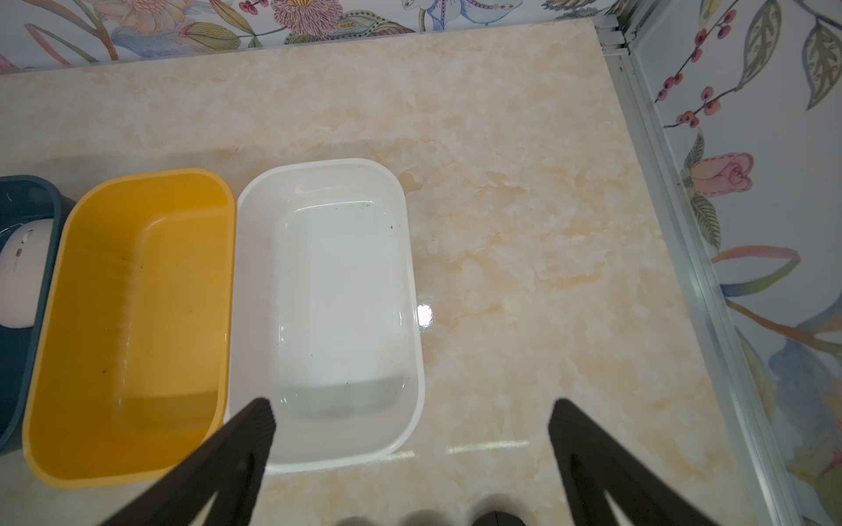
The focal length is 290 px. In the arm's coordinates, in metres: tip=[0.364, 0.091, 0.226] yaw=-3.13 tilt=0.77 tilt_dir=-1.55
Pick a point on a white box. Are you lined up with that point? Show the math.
White box: pixel (406, 274)
Going straight down, the gripper lands at: (415, 379)
Error right in the image ≈ -0.008 m
Error up in the image ≈ 0.082 m
Image right, in the arm's axes = (cos(yaw), sin(yaw)) = (cos(-3.13), sin(-3.13)) = (-1.000, -0.012)
Image up, in the arm's axes = (-sin(yaw), cos(yaw)) = (0.012, -1.000)
Move = error right * image right + error up * image up = -0.008 * (-1.000, -0.012) + 0.082 * (0.012, -1.000) = (0.009, -0.082) m
New position = tip + move = (0.364, 0.091) + (0.009, -0.082) = (0.373, 0.009) m
Length of the move = sqrt(0.009^2 + (-0.082)^2) = 0.082 m
Lined up (within 0.02 m)? 0.082 >= 0.02, so no
